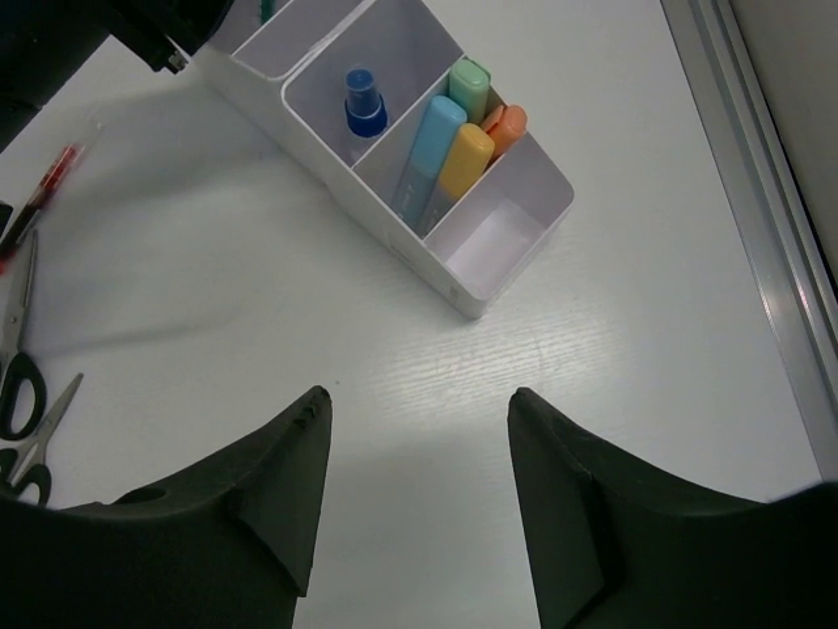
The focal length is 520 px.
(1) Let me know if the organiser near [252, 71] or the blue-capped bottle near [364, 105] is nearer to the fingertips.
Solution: blue-capped bottle
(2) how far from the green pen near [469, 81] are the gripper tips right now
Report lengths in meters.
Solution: 0.197
